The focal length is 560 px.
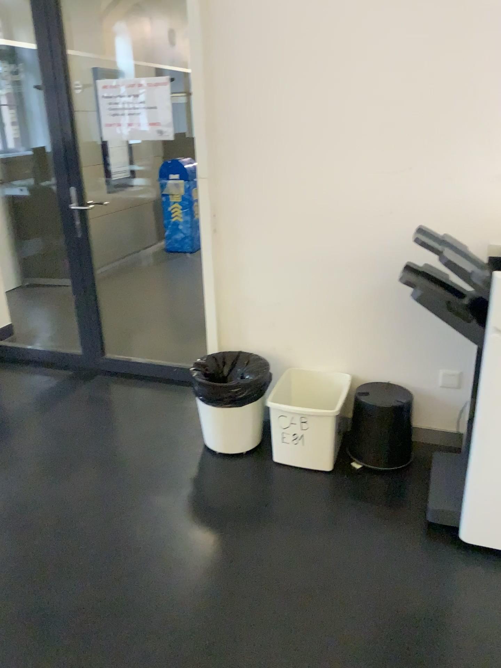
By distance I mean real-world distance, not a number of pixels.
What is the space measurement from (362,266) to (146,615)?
1.62 meters

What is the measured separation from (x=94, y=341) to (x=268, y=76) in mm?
1919

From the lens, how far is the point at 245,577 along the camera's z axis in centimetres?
190

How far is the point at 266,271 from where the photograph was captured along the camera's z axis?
104 inches

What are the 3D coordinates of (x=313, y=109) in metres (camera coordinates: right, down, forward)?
(0.27, -0.90, 2.31)

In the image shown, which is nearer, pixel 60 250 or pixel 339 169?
pixel 339 169

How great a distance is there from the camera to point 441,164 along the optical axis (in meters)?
2.23

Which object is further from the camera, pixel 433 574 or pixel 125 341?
pixel 125 341

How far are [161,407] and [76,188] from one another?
4.44 ft

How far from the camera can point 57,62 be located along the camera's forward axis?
2943 mm

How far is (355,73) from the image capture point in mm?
2221

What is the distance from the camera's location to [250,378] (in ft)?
8.43

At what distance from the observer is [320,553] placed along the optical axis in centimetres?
199

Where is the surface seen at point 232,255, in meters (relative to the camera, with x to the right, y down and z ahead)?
(-0.08, -0.34, 2.66)

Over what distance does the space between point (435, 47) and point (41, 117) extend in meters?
2.10

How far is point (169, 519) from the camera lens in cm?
219

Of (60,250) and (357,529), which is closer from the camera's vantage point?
(357,529)

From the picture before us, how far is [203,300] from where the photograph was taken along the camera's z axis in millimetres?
2816

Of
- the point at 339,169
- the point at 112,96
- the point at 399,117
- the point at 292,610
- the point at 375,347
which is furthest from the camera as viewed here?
the point at 112,96

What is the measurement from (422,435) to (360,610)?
1.07 meters

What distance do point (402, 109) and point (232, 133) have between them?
0.73 meters

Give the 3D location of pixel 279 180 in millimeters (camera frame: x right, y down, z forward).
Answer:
(132, -650, 2463)

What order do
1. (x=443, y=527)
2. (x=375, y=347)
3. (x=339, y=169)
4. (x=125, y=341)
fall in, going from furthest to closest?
(x=125, y=341) → (x=375, y=347) → (x=339, y=169) → (x=443, y=527)
